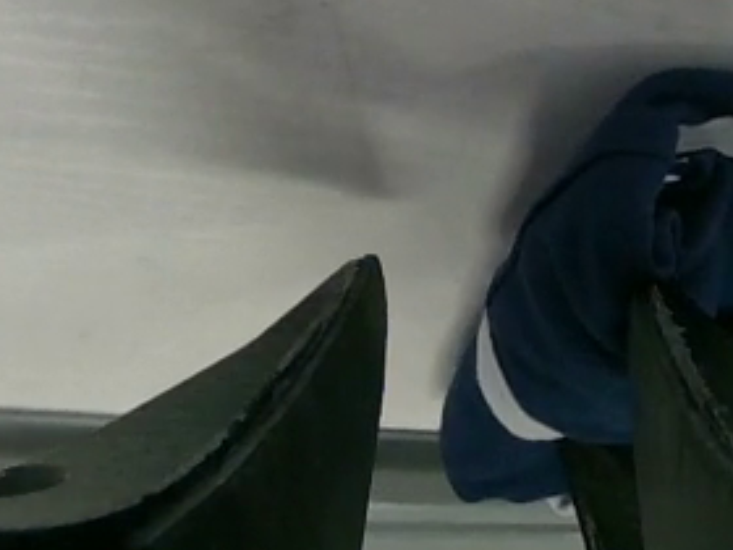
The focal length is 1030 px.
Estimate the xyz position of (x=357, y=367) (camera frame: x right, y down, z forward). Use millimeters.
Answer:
(-1, 11, 127)

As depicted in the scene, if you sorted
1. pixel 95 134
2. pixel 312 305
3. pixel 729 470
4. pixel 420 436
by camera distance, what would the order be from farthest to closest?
pixel 420 436 > pixel 95 134 > pixel 312 305 > pixel 729 470

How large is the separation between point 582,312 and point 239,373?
0.064m

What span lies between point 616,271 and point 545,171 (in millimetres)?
24

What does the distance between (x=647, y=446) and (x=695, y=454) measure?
32 mm

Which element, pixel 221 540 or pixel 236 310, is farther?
pixel 236 310

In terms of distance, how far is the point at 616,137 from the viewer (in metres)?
0.141

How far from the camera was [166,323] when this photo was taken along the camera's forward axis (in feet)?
0.624

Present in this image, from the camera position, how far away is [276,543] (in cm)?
9.3

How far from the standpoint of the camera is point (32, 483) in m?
0.080

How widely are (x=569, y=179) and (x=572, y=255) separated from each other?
0.011 m

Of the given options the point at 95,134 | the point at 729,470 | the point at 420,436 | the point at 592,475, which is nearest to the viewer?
the point at 729,470

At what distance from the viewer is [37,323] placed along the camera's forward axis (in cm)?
18.8

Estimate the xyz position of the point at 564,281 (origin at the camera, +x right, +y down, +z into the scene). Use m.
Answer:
(0.030, 0.001, 0.152)

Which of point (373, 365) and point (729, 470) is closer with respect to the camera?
point (729, 470)

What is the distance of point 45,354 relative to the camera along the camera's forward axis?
19.6cm

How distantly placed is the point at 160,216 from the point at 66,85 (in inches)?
1.17

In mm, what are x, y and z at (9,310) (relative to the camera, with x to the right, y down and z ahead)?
(-58, 5, 184)

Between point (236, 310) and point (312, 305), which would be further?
point (236, 310)

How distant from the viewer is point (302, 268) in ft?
0.588

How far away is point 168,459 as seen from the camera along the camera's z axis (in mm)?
85

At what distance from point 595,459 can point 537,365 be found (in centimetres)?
2.8

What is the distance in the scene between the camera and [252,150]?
0.506 ft
